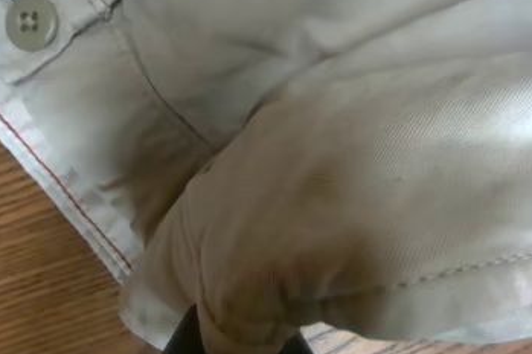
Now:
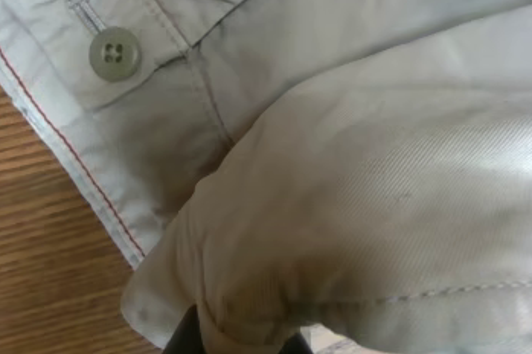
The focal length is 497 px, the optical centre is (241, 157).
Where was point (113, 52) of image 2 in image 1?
[29, 20]
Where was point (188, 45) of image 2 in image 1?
[105, 5]
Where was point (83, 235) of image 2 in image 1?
[19, 209]
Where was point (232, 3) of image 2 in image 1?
out of view
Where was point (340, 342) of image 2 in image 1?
hidden
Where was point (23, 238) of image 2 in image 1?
out of view
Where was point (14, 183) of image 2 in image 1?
out of view
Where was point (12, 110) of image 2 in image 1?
out of view
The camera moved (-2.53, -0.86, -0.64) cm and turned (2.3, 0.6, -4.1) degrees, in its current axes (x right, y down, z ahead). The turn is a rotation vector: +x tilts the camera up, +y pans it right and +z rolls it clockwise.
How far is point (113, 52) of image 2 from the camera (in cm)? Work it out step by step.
Same point in image 1: (29, 20)
Lens distortion: small
Without the rotation = (29, 20) rotated by (-2.3, -0.6, 4.1) degrees = (35, 26)
Shift in x = 35 − 113 = -78 px
Pixels from centre = 35 − 241 = -206 px
Depth = (focal length × move right − pixels from centre × move ahead) / shift = (497 × (-2.53) − (-206) × (-0.64)) / (-78) = (-1257.41 − 131.84) / (-78) = -1389.25 / (-78) = 17.8 cm
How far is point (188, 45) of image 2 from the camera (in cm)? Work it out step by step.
Same point in image 1: (105, 5)
Lens distortion: small
Without the rotation = (105, 5) rotated by (-2.3, -0.6, 4.1) degrees = (111, 17)
Shift in x = 111 − 188 = -77 px
Pixels from centre = 111 − 241 = -130 px
Depth = (focal length × move right − pixels from centre × move ahead) / shift = (497 × (-2.53) − (-130) × (-0.64)) / (-77) = (-1257.41 − 83.2) / (-77) = -1340.61 / (-77) = 17.4 cm
